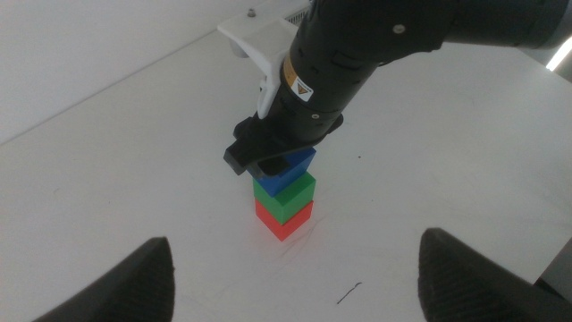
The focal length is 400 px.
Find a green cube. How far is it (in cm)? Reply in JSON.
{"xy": [290, 200], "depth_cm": 43.1}
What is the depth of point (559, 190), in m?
0.553
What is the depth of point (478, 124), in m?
0.614
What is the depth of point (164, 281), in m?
0.111
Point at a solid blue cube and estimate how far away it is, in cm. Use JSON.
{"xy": [298, 159], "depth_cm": 39.5}
